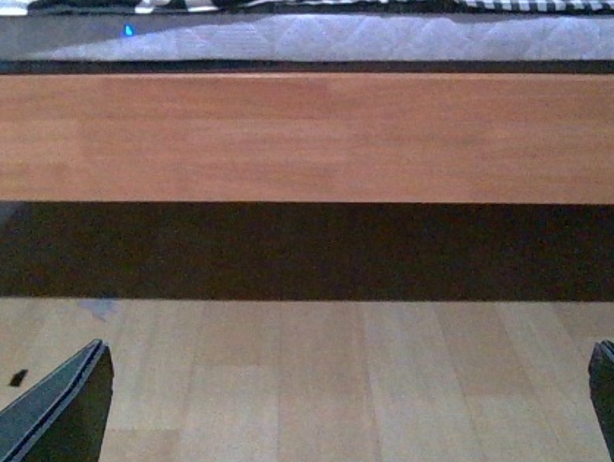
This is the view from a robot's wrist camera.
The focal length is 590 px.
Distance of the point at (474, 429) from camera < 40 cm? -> no
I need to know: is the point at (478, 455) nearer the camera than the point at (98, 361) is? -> no
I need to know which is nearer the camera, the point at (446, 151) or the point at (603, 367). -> Going with the point at (603, 367).
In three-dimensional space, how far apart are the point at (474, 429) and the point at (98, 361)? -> The distance is about 77 cm.
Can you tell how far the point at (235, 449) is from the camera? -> It's 74 cm away.
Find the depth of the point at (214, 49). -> It's about 68 cm away.
